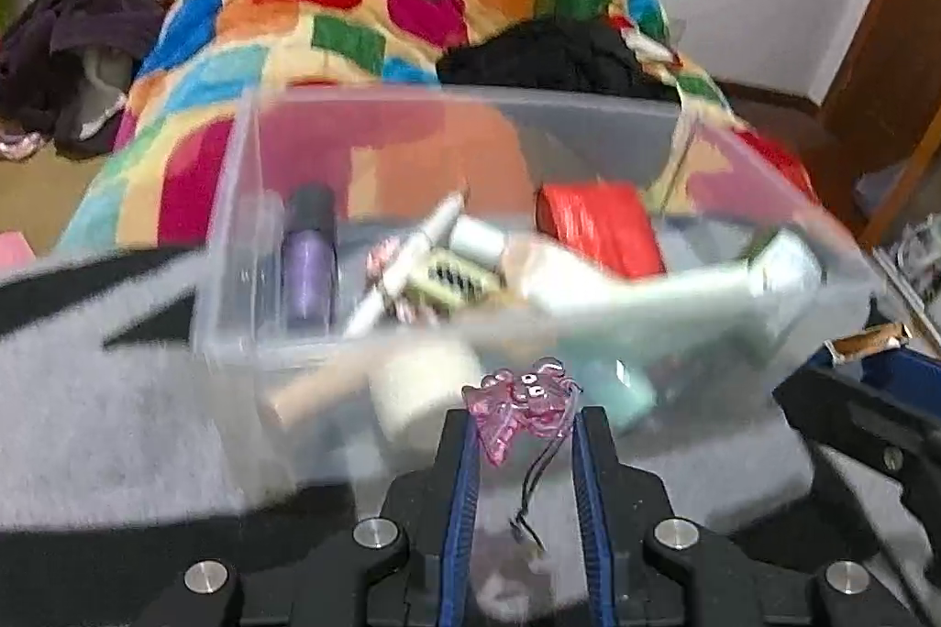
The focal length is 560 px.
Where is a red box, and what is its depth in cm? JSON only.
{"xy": [603, 230], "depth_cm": 28.0}
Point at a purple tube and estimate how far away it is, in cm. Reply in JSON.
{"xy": [309, 267], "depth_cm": 21.8}
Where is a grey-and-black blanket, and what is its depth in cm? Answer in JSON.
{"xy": [98, 455], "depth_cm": 14.9}
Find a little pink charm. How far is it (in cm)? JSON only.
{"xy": [520, 409], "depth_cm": 13.2}
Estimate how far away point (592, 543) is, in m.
0.082
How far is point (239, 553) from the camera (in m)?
0.144
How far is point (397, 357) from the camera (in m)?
0.137
